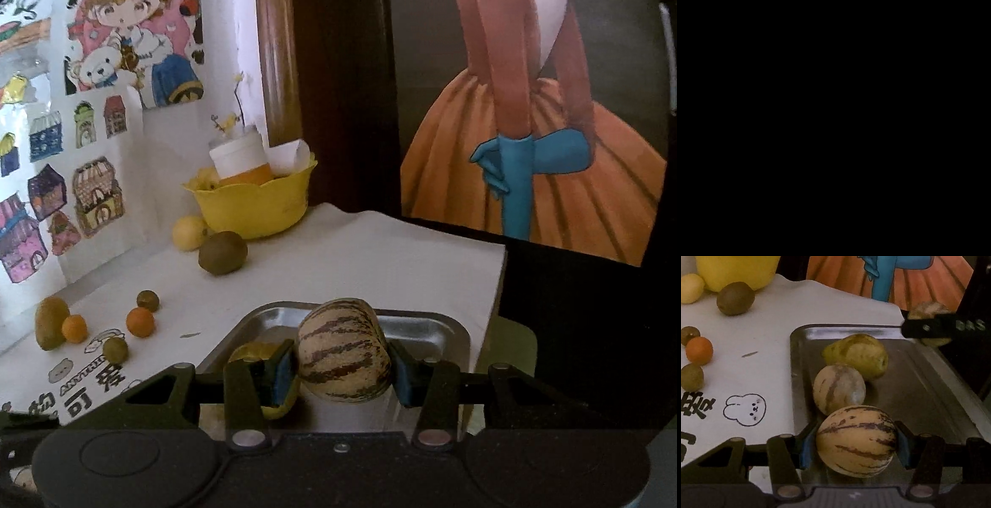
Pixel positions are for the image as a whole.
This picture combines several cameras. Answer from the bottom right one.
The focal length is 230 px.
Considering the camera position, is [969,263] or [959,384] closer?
[959,384]

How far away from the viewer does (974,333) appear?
0.415 ft

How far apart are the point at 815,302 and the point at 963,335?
1.115 feet

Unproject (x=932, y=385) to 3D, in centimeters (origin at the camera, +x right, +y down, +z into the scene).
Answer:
(11.8, 0.5, 26.1)

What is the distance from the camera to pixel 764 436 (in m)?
0.175

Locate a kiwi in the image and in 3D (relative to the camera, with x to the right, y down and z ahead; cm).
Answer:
[735, 302], at (-15.5, -11.8, 30.5)

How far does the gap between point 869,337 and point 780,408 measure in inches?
4.41

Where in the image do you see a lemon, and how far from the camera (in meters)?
(688, 288), 0.309 meters

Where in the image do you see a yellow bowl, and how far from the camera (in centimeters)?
(737, 265), 32.5 centimeters

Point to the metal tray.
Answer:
(929,391)

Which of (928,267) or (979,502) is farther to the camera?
(928,267)

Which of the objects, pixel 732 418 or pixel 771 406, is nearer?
pixel 732 418

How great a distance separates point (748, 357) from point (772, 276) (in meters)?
0.246

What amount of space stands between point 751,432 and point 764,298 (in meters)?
0.302

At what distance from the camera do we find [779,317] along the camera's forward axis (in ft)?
1.135

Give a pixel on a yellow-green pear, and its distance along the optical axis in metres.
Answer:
(858, 355), 0.214 metres

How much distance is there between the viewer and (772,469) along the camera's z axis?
0.075 metres

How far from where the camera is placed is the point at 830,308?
411mm

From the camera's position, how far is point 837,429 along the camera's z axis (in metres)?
0.126

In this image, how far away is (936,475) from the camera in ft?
0.216

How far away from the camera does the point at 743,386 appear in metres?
0.214

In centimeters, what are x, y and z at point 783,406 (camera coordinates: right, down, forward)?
(-4.9, 2.3, 20.5)

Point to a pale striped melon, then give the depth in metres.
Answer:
[855, 441], 0.120 metres
